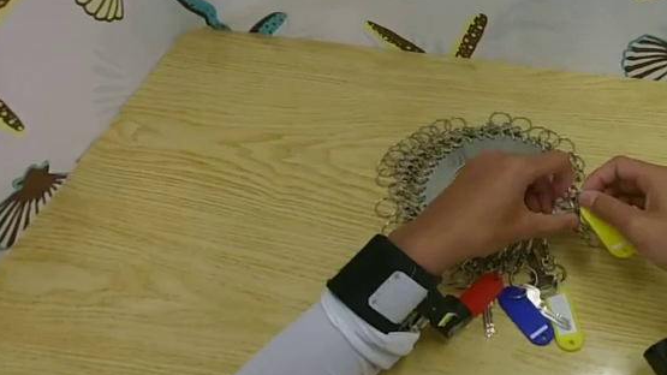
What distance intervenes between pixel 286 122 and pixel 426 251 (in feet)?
0.937

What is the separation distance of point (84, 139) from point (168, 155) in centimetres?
8.7

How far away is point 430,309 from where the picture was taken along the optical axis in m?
0.428

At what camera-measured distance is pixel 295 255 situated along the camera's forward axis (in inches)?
21.82

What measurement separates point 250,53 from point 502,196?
0.423 metres

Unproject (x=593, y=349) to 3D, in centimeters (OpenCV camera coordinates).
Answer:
(19.8, 13.8, 45.4)

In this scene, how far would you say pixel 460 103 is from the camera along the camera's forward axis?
618mm

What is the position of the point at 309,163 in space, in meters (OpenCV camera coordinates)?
(-0.023, -0.027, 0.614)

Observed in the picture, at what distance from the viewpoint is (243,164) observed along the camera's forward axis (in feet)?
2.056

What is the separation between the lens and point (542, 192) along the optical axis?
1.559 feet

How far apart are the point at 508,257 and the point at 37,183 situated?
43.3 centimetres

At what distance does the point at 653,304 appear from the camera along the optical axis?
0.459m

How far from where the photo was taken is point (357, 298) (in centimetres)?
40.4

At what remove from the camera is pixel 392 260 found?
0.413 meters

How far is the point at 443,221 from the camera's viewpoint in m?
0.419

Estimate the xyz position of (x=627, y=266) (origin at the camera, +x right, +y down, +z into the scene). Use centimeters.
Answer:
(24.4, 7.6, 48.1)
